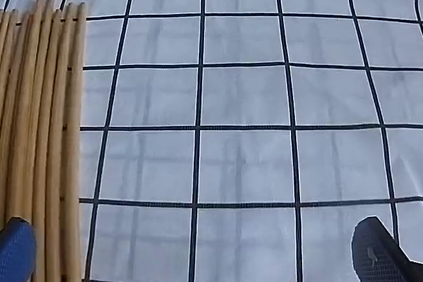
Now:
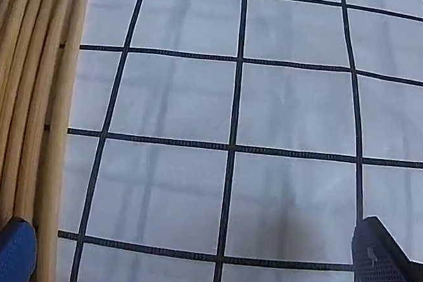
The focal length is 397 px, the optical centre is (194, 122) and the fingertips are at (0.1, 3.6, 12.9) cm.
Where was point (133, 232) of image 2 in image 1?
[132, 193]
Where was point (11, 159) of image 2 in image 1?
[41, 155]
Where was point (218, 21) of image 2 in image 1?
[183, 38]
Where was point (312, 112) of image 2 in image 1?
[256, 97]
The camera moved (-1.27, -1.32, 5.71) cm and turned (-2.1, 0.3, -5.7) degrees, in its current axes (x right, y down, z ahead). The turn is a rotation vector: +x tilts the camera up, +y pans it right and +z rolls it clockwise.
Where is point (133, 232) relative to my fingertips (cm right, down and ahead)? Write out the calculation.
Same point in image 1: (132, 193)
Lens distortion: small
Without the rotation = (132, 193) rotated by (2.1, -0.3, 5.7) degrees = (124, 172)
Parallax in y = 172 − 232 = -60 px
Pixels from centre = 172 − 122 = 50 px
Depth = (focal length × move down − pixels from centre × move ahead) ÷ parallax = (397 × (-1.32) − 50 × 5.71) ÷ (-60) = (-524.04 − 285.5) ÷ (-60) = -809.54 ÷ (-60) = 13.5 cm
Right of the camera ≈ -2.1 cm
Down from the camera ≈ 3.9 cm
From the fingertips = (right, down, depth) − fingertips = (-2.1, 3.9, 13.5) − (0.1, 3.6, 12.9) = (-2.2, 0.3, 0.6) cm
If I closed now, would that point be between the fingertips? maybe
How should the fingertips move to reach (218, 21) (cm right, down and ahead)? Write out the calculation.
Same point in image 1: (183, 38)
Lens distortion: small
Without the rotation = (183, 38) rotated by (2.1, -0.3, 5.7) degrees = (190, 22)
Parallax in x = 190 − 218 = -28 px
Pixels from centre = 190 − 194 = -4 px
Depth = (focal length × move right − pixels from centre × move ahead) ÷ parallax = (397 × (-1.27) − (-4) × 5.71) ÷ (-28) = (-504.19 − (-22.84)) ÷ (-28) = -481.35 ÷ (-28) = 17.2 cm
Right of the camera = (x − centre x) × depth ÷ focal length = (218 − 194) × 17.2 ÷ 397 = 1.0 cm
Down from the camera = (y − centre y) × depth ÷ focal length = (21 − 122) × 17.2 ÷ 397 = -4.4 cm
From the fingertips = (right, down, depth) − fingertips = (1.0, -4.4, 17.2) − (0.1, 3.6, 12.9) = (0.9, -8.0, 4.3) cm
If I closed now, would that point be between the fingertips? no
